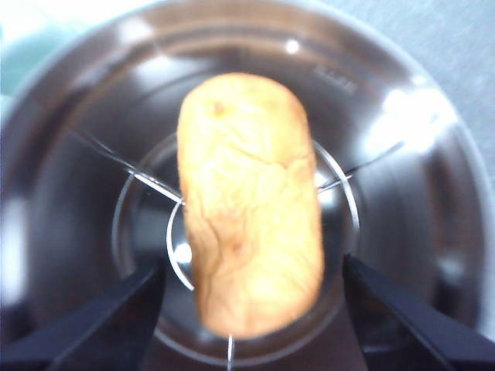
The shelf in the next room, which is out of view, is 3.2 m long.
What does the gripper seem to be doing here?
Picking up or placing food
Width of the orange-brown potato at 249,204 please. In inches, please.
I'd estimate 1.7 in.
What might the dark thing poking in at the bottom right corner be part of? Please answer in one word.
Gripper
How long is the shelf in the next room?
The shelf in the next room is 3.2 m long.
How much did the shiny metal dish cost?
Can't tell from the photo
